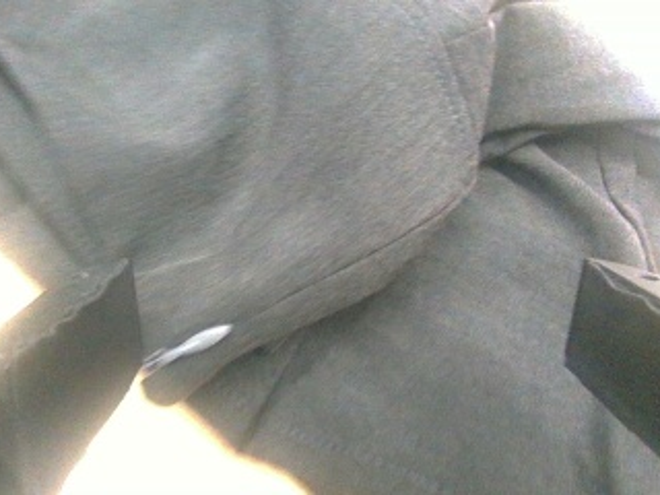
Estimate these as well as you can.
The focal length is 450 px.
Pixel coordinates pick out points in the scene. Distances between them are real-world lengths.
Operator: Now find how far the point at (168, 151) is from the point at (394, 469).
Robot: The straight-line distance between the point at (394, 469) and the point at (168, 151) is 116 mm.
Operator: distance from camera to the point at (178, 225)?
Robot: From where the picture was taken, the point at (178, 225) is about 128 mm away.
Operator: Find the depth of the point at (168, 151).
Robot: The distance from the camera to the point at (168, 151) is 136 mm.
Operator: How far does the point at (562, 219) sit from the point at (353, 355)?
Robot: In the real scene, the point at (353, 355) and the point at (562, 219) are separated by 87 mm, point to point.
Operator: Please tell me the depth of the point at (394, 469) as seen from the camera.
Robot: The range from the camera to the point at (394, 469) is 129 mm.
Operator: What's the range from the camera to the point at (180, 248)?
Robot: From the viewpoint of this photo, the point at (180, 248) is 126 mm away.
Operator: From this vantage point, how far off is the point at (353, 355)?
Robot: The depth of the point at (353, 355) is 144 mm.
